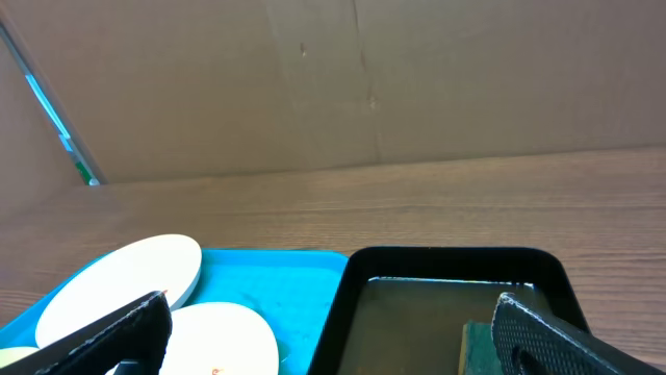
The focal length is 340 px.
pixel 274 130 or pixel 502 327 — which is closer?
pixel 502 327

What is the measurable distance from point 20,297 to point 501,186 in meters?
0.712

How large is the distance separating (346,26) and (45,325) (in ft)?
1.840

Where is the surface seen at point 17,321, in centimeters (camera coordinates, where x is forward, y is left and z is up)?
(40.9, 38.2, -16.5)

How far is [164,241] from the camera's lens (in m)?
0.472

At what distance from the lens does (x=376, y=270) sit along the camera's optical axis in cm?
35.9

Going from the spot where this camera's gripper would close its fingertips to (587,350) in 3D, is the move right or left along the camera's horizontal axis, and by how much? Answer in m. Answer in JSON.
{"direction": "right", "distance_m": 0.048}

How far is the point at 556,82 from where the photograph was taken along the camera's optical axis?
0.496m

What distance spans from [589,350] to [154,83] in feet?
2.621

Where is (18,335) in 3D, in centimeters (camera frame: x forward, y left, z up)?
(40.4, 37.5, -18.0)

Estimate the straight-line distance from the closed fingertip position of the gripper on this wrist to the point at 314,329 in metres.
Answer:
0.247

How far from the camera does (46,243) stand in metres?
0.638

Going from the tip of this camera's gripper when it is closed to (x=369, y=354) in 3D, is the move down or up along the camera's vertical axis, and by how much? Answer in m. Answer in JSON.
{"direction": "down", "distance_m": 0.107}

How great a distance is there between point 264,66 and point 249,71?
34 millimetres

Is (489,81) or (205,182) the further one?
(205,182)

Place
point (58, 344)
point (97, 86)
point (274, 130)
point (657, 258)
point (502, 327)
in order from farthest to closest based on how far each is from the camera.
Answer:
point (97, 86)
point (274, 130)
point (657, 258)
point (502, 327)
point (58, 344)

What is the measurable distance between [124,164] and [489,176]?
835mm

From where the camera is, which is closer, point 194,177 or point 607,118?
point 607,118

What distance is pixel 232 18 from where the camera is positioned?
585mm

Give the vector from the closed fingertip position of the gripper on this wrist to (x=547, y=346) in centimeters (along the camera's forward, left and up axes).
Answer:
(-2.3, -4.7, 0.1)

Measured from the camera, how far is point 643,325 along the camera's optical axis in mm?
260

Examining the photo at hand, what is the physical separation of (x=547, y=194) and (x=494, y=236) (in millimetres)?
123

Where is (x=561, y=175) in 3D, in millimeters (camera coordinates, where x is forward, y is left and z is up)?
(477, -330, 15)

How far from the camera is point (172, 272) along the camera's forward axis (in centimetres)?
44.5

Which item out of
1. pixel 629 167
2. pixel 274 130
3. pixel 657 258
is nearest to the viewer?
pixel 657 258

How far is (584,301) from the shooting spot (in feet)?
0.951

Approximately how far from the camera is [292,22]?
22.01 inches
